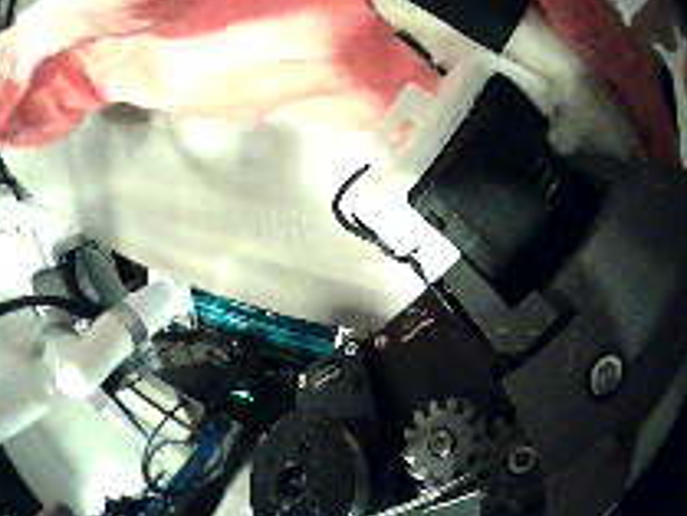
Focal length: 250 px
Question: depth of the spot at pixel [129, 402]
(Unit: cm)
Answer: 291.6

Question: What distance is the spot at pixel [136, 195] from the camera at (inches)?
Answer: 10.9

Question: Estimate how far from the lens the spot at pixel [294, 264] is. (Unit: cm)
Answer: 28.3

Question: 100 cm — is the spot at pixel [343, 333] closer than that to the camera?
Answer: Yep

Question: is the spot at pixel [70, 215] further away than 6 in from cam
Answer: Yep

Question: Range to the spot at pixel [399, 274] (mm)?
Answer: 266

